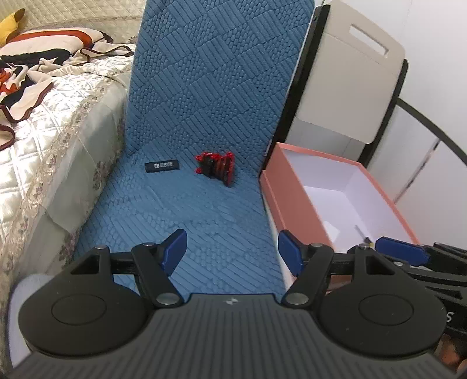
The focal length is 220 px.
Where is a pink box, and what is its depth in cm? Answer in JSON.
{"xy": [295, 210], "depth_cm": 39.4}
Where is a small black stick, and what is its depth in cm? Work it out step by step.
Location: (162, 167)
Edge pixels: (144, 168), (179, 164)
Span in pixels = sqrt((179 - 144)^2 + (168 - 164)^2) = 35 px
True span: about 8.4 cm
Depth = focal length * true span / span in pixels = 220 * 8.4 / 35 = 52.8 cm
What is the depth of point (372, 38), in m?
0.378
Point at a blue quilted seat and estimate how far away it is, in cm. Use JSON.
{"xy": [187, 216], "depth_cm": 41.7}
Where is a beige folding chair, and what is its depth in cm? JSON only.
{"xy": [350, 79], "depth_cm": 44.3}
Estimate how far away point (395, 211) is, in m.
0.437
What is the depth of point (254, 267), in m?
0.366
